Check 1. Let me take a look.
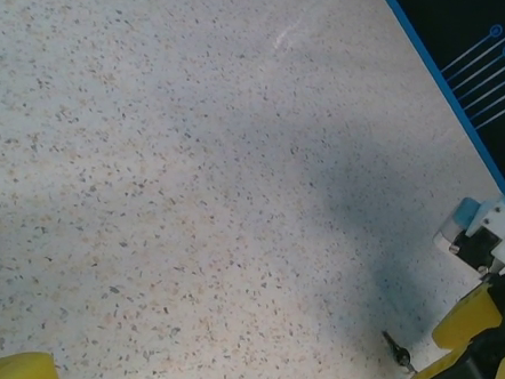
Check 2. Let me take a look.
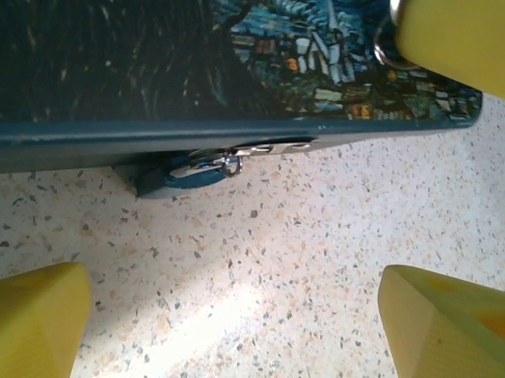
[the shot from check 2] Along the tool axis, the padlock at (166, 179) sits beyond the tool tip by 1.2 inches.
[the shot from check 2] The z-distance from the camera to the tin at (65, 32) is 2.2 inches.
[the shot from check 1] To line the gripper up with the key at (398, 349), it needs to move 3.7 inches right.
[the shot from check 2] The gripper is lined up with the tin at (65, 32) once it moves 1.0 inches left and 2.5 inches up.
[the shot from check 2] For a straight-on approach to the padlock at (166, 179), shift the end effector 0.8 inches left and 0.5 inches up.
